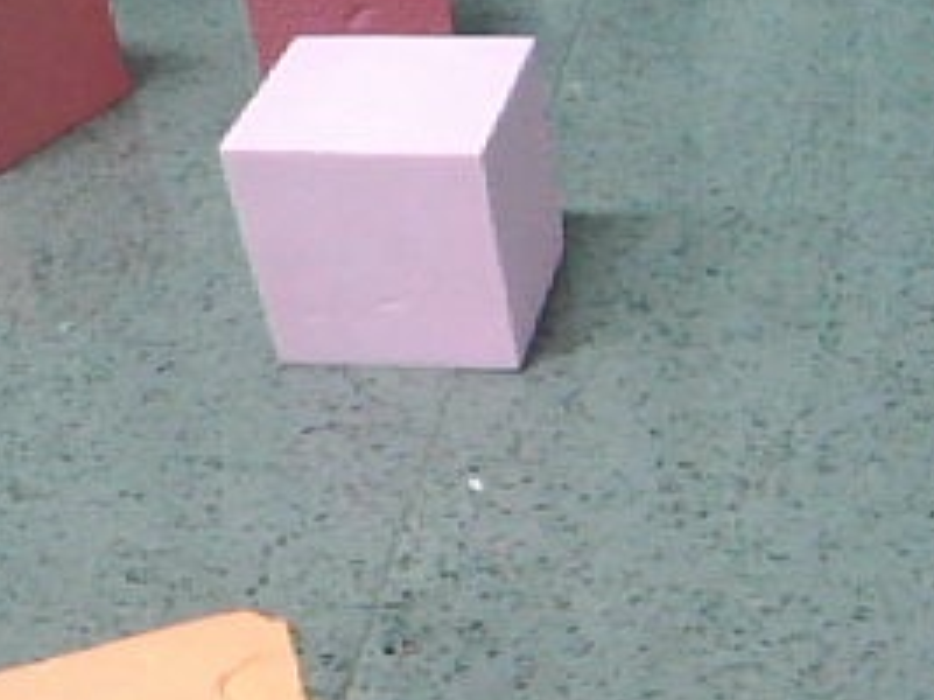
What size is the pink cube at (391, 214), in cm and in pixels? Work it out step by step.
Actual size ≈ 8.0 cm
Edges: (391, 40), (391, 362)
Apparent size = 362 − 40 = 322 px
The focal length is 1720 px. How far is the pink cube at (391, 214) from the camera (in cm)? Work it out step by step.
Distance from the camera = focal length × actual size / apparent size = 1720 × 8.0 / 322 = 42.7 cm
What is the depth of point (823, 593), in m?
0.361
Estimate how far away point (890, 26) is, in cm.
56.6
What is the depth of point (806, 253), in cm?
46.2
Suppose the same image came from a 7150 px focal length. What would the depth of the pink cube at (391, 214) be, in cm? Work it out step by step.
Distance from the camera = focal length × actual size / apparent size = 7150 × 8.0 / 322 = 177.6 cm
